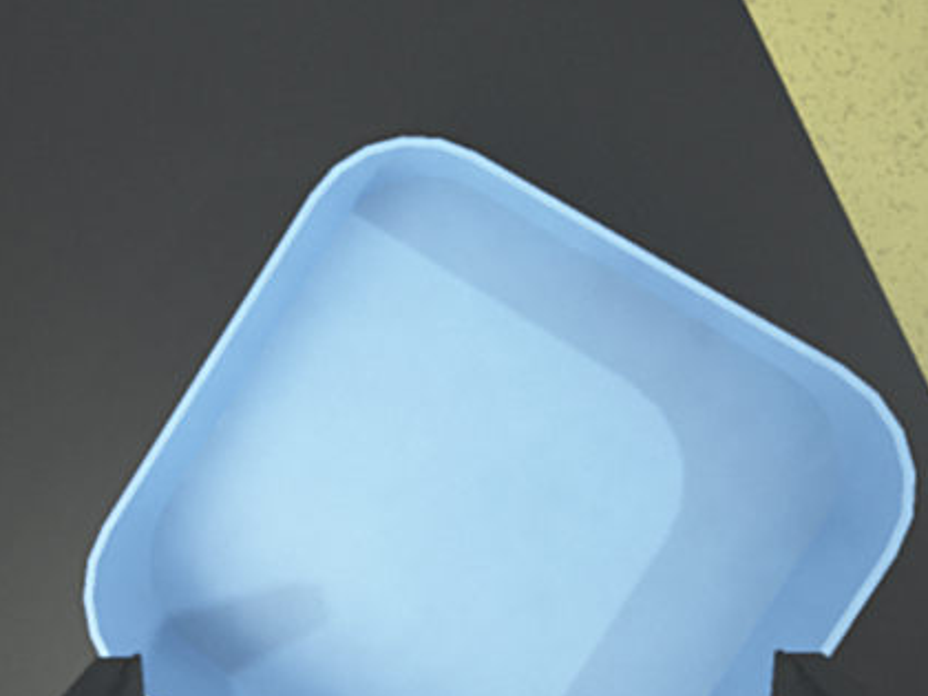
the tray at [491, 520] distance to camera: 21.3 centimeters.
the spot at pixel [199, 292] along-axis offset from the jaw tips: 11.1 centimeters.
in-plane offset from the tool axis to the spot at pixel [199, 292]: Left: 6.7 centimeters and up: 4.4 centimeters.
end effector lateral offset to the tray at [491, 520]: Right: 1.7 centimeters.
